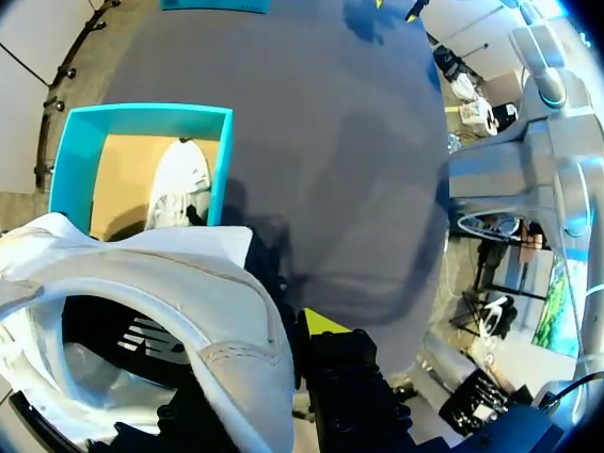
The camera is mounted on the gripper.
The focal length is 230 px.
### Is point (x=470, y=276) more remote from the camera than point (x=140, y=152)?
Yes

### Any idea how far point (x=220, y=54) is from point (x=360, y=52)?
0.384 m

### How far does point (x=220, y=54) lie from the point of view of this shot?
0.378 m

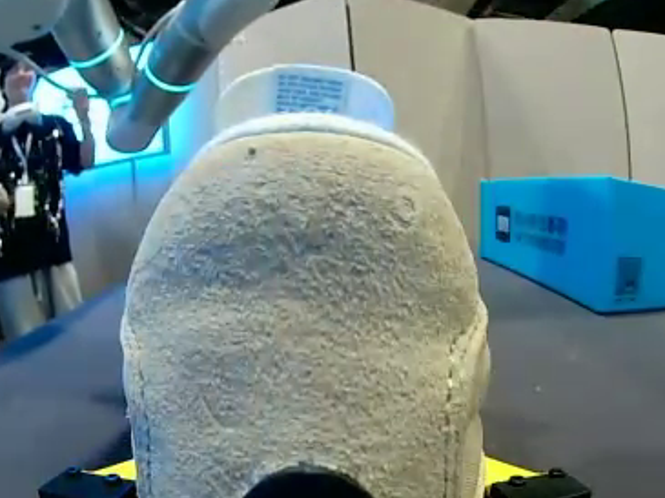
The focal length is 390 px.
### Is point (x=521, y=39) more remote from the camera than point (x=494, y=332)?
Yes

### Any idea how far point (x=603, y=161) is from point (x=521, y=39)?
0.760 m

### How far does point (x=574, y=447) lie from the point of view of this shot?
0.139 m

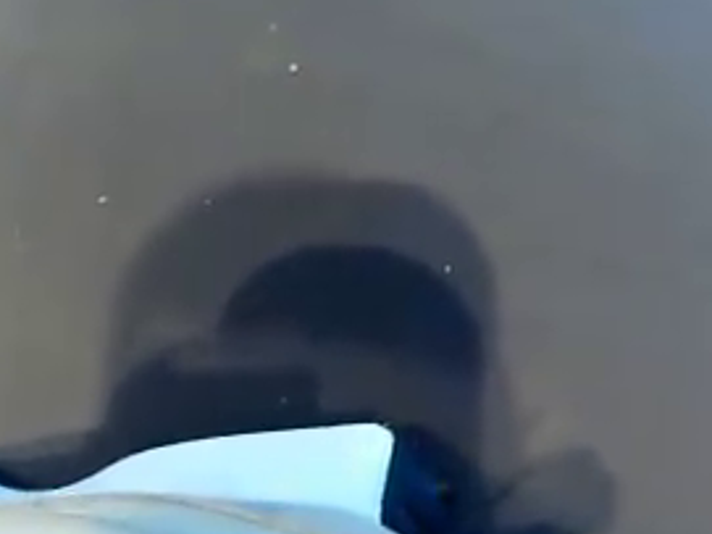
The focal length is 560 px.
### Any idea how far point (x=616, y=401) is from point (x=371, y=395)?
0.071 m

### How far does point (x=408, y=448) lie from the point of view of this shot?
0.137 m

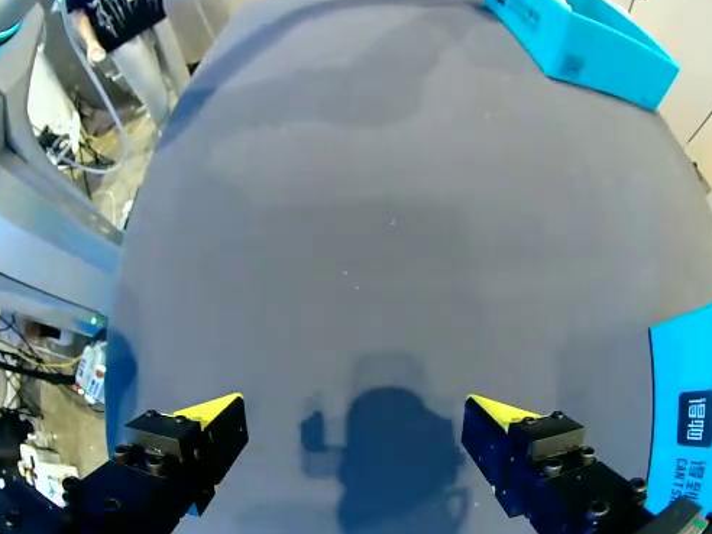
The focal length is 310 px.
### Any idea how far point (x=291, y=36) is from point (x=359, y=158)?
0.386 m

### How far does point (x=291, y=36) lie from the point of view of this shot?
0.463 m

